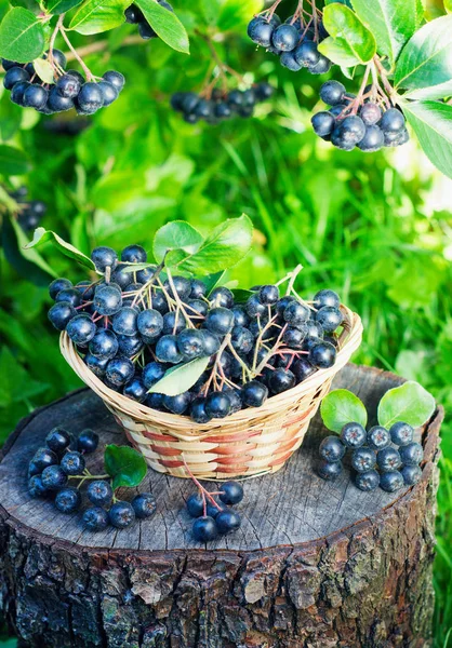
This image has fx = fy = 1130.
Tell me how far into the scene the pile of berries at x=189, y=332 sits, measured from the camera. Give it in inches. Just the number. 18.9
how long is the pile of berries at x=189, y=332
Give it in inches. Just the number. 5.1
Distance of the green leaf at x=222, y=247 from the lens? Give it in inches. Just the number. 19.4
